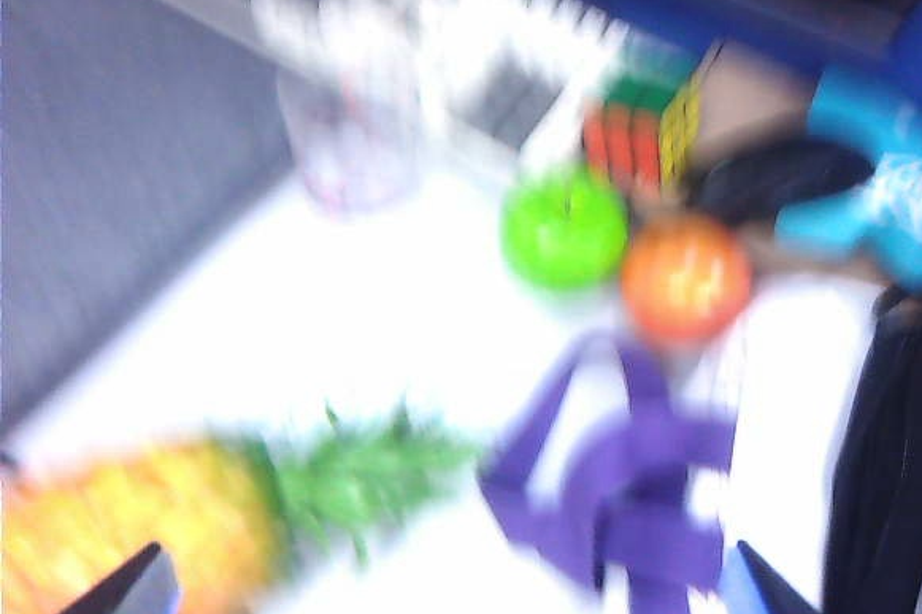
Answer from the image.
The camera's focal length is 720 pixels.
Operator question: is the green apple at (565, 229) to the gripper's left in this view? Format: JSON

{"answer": false}

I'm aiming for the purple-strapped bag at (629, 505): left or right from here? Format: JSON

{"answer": "right"}

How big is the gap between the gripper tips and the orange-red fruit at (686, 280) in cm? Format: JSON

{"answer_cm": 32.7}

